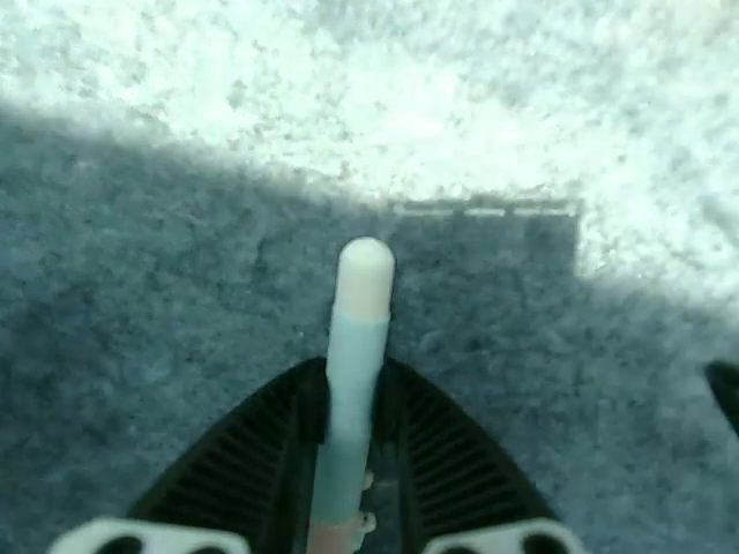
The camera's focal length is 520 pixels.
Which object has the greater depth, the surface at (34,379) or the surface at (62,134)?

surface at (34,379)

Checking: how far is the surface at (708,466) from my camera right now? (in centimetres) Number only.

13.1

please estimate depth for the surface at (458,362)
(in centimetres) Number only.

11.9

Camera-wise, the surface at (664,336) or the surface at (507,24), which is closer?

surface at (507,24)

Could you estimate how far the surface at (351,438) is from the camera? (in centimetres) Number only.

11.7

